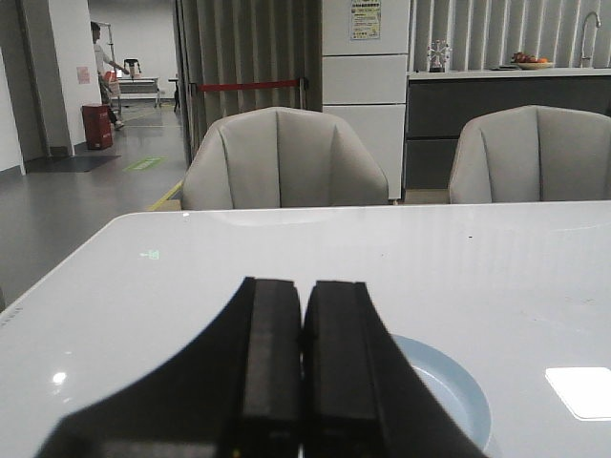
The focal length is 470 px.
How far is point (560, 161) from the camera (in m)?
1.073
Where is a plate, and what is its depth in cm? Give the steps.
Location: (451, 384)
Opposite edges: (415, 340), (490, 431)
Size in pixels = sqrt((490 - 415)^2 + (431 - 340)^2) = 118 px
Real size: about 10.6 cm
Distance = focal length * real size / size in pixels = 470 * 10.6 / 118 = 42.2 cm
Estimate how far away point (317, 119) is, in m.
1.164
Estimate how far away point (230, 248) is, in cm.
72.4
